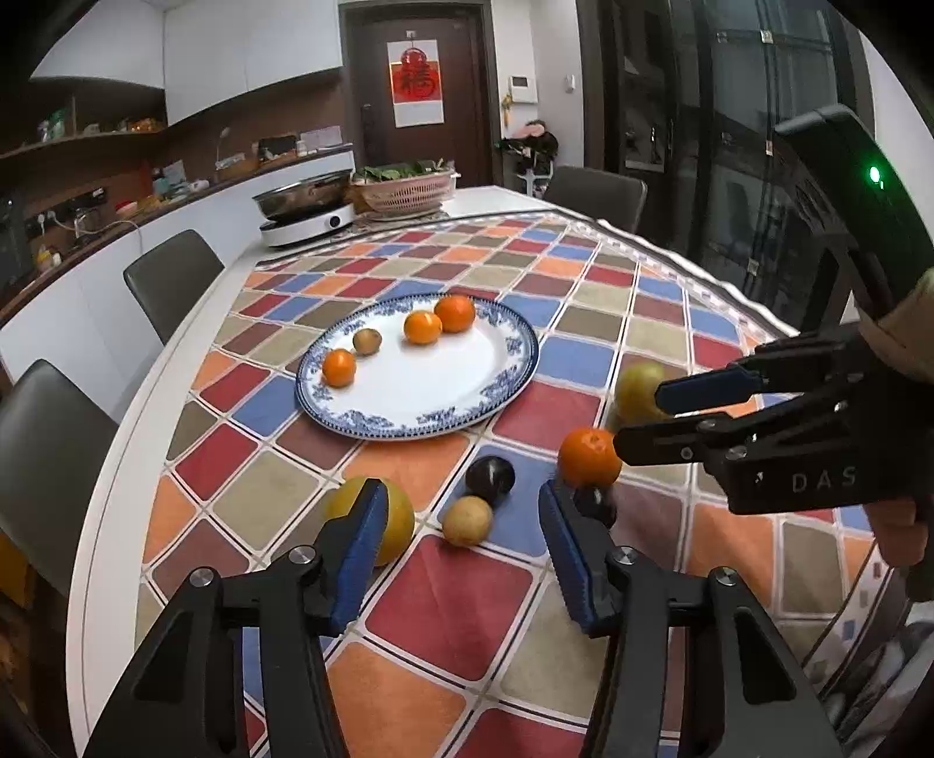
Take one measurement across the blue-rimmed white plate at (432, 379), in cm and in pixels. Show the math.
Physical size ≈ 21.6 cm
Edges: (295, 388), (539, 345)
Size in the image = sqrt((539 - 295)^2 + (388 - 345)^2) = 248 px
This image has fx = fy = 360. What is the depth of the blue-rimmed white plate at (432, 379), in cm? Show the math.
Depth = focal length * physical size / size in the image = 360 * 21.6 / 248 = 31.4 cm
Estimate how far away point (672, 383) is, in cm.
16.3
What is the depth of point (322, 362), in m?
0.321
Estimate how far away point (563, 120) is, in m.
1.657
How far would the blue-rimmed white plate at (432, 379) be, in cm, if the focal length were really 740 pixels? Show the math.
Depth = focal length * physical size / size in the image = 740 * 21.6 / 248 = 64.5 cm
